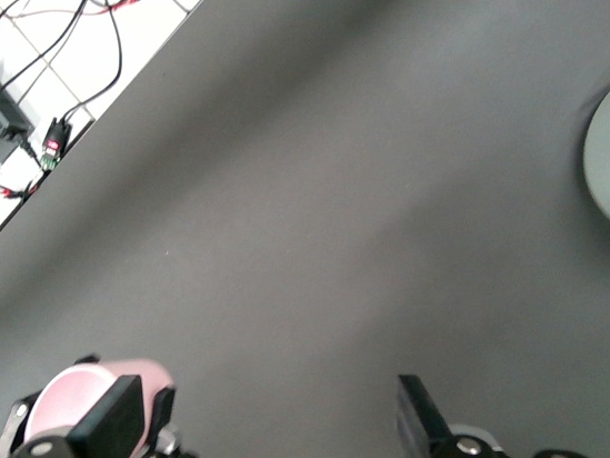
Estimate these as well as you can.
Question: I want to know how far pixel (152, 304) is from the camera. In cm, please. Tell me briefly.
Answer: It's roughly 73.5 centimeters from the lens.

Question: What's the depth to pixel (203, 234), in cm? Tell me briefly.
Answer: Close to 69.5 centimeters.

Question: 100 centimeters: is pixel (33, 135) farther than that from the camera?
Answer: No.

Question: Ranking pixel (47, 349) and pixel (381, 346) by distance from the camera, which comes out farther? Tell me briefly.
Answer: Pixel (47, 349), by depth.

Question: Say the depth of pixel (75, 88). In cm, please. Tell me briefly.
Answer: About 69.8 centimeters.

Question: what is distance of pixel (533, 198) to the camera
In cm, please. Tell me briefly.
Answer: It's 59.7 centimeters away.

Question: How far is pixel (381, 346) away from pixel (152, 304), in cm? Tell me briefly.
Answer: Roughly 39.3 centimeters.

